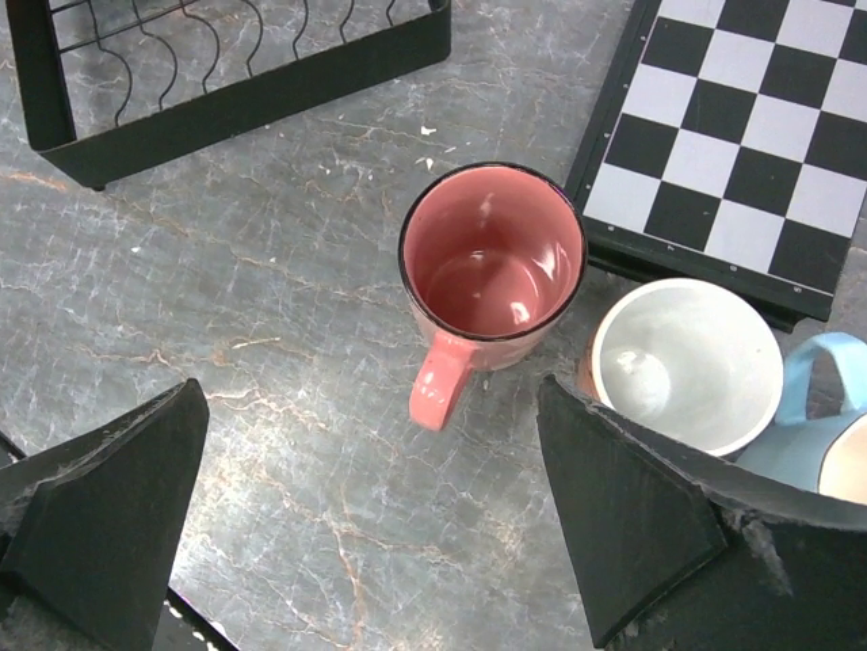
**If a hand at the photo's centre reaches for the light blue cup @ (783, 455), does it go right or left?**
right

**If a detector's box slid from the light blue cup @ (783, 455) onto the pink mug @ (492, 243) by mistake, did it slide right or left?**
left

